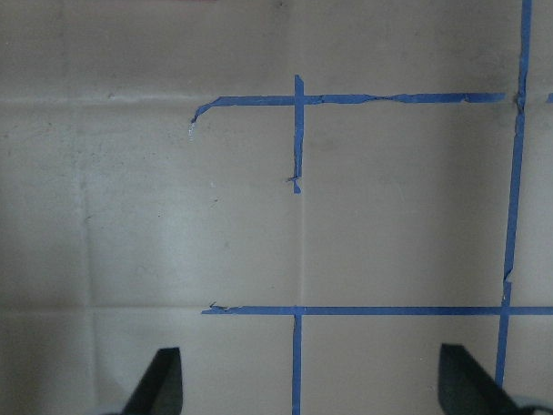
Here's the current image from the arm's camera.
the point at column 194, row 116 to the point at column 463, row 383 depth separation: 33.7 centimetres
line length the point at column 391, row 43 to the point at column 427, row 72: 5.0 centimetres
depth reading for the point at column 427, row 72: 44.9 centimetres
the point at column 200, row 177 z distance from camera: 47.4 centimetres
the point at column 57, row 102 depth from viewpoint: 46.5 centimetres
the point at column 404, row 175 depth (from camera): 46.7 centimetres
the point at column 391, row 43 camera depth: 44.5 centimetres
